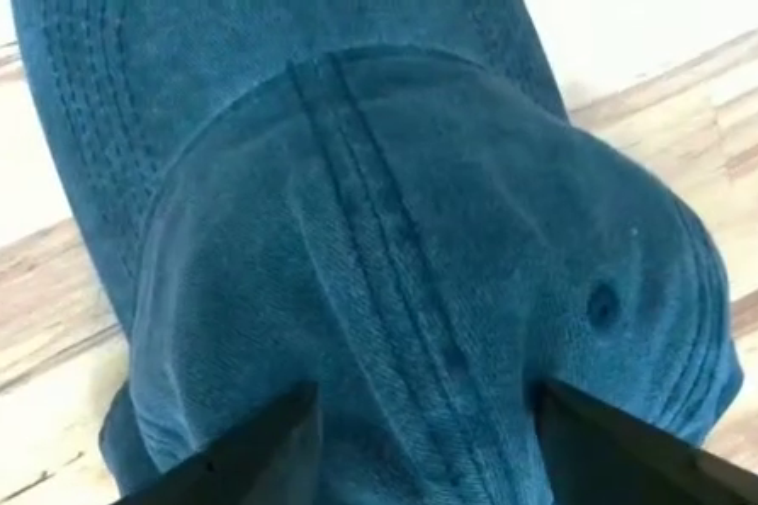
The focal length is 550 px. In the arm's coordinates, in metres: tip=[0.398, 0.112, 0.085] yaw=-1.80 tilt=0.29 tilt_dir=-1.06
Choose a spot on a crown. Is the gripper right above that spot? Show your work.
Crown: at (420, 405)
Where the gripper would land: (438, 403)
Error right in the picture: about -0.006 m
Error up in the picture: about 0.004 m
Picture right, in the arm's axes = (cos(yaw), sin(yaw)) = (cos(-1.80), sin(-1.80)) = (-0.227, -0.974)
Picture up, in the arm's axes = (-sin(yaw), cos(yaw)) = (0.974, -0.227)
Move = error right * picture right + error up * picture up = -0.006 * (-0.227, -0.974) + 0.004 * (0.974, -0.227) = (0.005, 0.005) m
Target = tip + move = (0.398, 0.112) + (0.005, 0.005) = (0.403, 0.117) m
Length of the move = sqrt(0.005^2 + 0.005^2) = 0.007 m
Lined up (within 0.02 m)? 0.007 < 0.02, so yes
